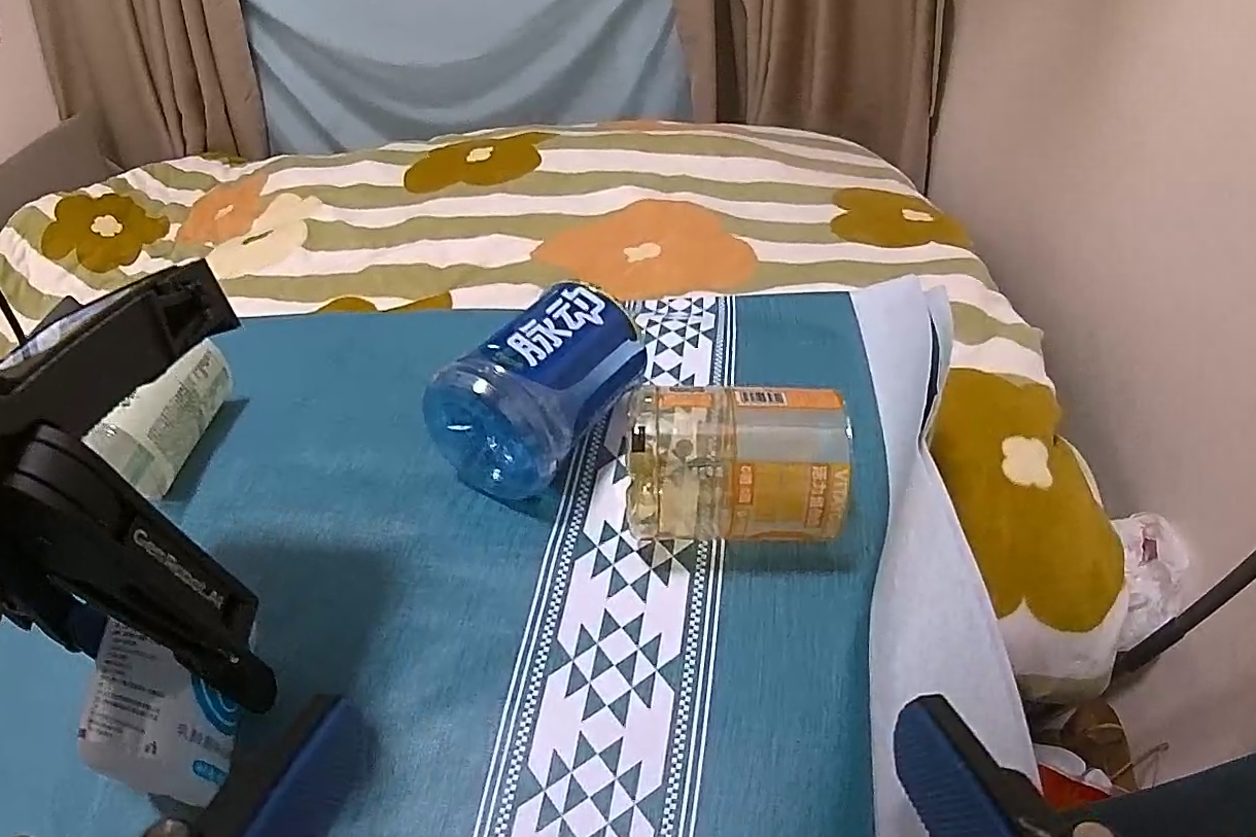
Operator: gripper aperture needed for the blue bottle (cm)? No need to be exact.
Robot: About 5 cm.
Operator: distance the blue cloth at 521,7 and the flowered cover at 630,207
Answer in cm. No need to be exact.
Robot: About 67 cm.
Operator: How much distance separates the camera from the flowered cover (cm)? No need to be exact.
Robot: About 74 cm.
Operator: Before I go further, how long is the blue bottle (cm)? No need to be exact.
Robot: About 9 cm.
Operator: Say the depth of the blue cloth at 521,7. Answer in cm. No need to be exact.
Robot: About 93 cm.
